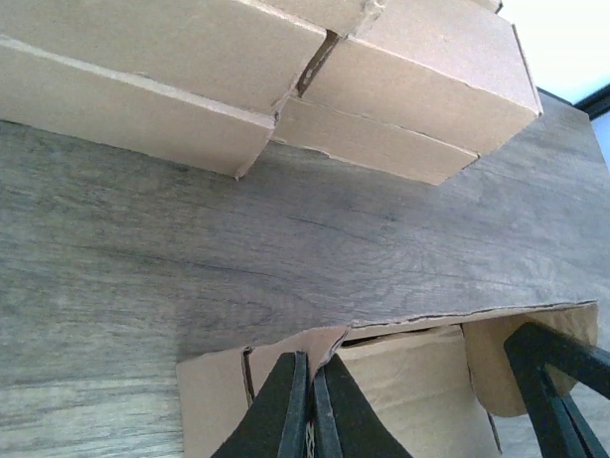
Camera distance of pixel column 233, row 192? The depth is 0.263 meters.
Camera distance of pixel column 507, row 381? The depth is 0.155 meters.
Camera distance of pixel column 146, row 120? The depth is 0.212 meters.
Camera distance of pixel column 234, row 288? The depth is 0.240 meters.
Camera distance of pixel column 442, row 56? The depth is 0.250 meters.
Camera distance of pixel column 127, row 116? The depth is 0.210 meters.
